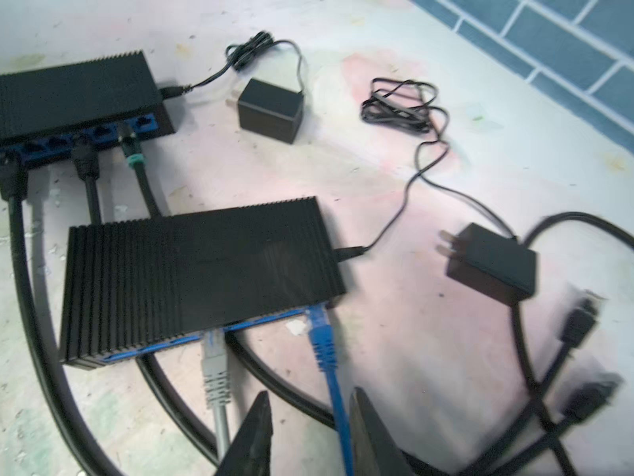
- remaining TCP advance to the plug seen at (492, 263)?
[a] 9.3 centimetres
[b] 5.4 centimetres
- a
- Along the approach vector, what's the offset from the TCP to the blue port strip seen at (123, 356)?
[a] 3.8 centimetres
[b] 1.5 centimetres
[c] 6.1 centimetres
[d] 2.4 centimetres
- a
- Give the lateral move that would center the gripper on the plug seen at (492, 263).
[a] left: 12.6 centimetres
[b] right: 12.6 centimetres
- b
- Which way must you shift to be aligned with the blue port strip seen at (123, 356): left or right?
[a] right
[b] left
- b
